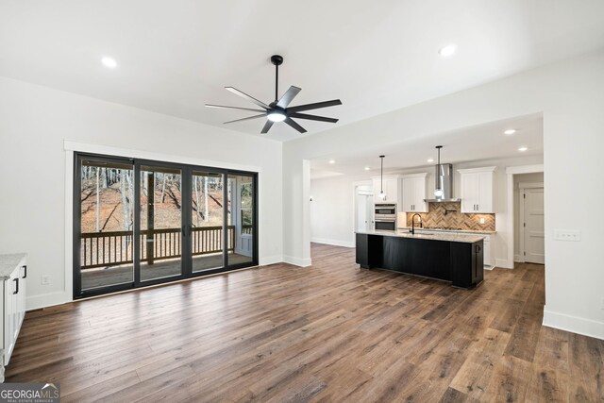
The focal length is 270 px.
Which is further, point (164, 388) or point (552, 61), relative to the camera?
point (552, 61)

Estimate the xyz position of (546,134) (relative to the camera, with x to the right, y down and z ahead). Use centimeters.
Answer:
(284, -78, 314)

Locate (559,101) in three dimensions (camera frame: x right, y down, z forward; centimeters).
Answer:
(293, -114, 308)

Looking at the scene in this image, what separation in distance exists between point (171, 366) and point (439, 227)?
7.43m

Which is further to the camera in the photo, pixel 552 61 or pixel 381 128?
pixel 381 128

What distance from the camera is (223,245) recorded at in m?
5.73

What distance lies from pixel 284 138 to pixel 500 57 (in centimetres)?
433

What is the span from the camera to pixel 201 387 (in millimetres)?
2072

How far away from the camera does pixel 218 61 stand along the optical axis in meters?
3.06

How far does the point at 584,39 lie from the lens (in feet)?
8.70

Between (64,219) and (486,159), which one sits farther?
(486,159)

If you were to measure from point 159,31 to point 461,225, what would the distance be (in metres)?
7.84

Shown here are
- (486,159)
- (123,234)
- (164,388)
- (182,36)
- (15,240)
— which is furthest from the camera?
(486,159)

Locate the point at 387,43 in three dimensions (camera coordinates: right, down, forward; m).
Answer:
(0.86, -1.59, 2.72)

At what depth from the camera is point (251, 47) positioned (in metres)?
2.79

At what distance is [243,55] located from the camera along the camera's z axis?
2922mm

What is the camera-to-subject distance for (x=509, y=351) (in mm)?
2594

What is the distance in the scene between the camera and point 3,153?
349 centimetres

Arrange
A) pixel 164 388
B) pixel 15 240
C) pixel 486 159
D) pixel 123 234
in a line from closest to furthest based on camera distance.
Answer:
pixel 164 388 → pixel 15 240 → pixel 123 234 → pixel 486 159

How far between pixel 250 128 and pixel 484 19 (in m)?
4.21

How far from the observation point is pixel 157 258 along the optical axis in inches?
215

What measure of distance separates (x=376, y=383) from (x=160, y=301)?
3.23m

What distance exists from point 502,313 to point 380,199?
5.22 metres
